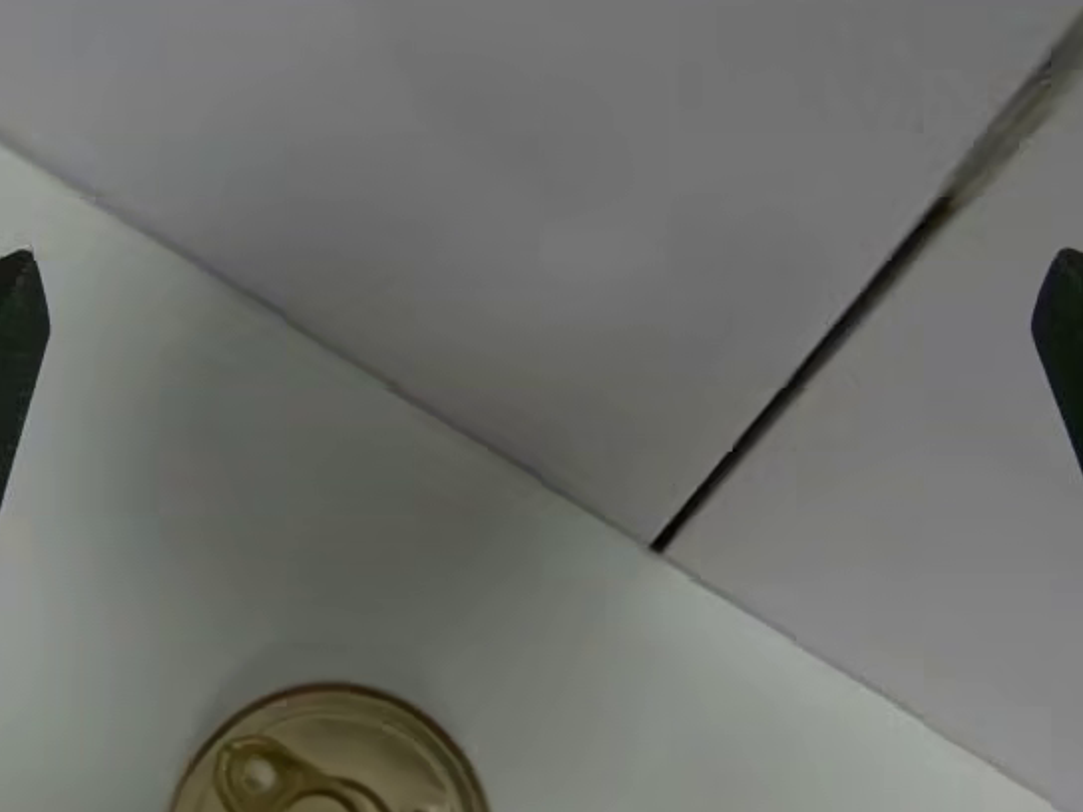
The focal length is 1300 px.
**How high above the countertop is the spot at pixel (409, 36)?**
12.7 cm

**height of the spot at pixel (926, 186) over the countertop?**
15.6 cm

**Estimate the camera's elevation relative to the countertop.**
30.9 cm

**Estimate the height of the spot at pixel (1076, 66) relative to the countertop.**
18.8 cm

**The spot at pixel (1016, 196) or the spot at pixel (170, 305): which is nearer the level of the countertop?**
the spot at pixel (170, 305)

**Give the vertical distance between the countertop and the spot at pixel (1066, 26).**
19.3 cm

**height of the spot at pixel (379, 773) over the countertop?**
3.7 cm

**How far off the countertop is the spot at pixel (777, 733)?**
0.0 cm

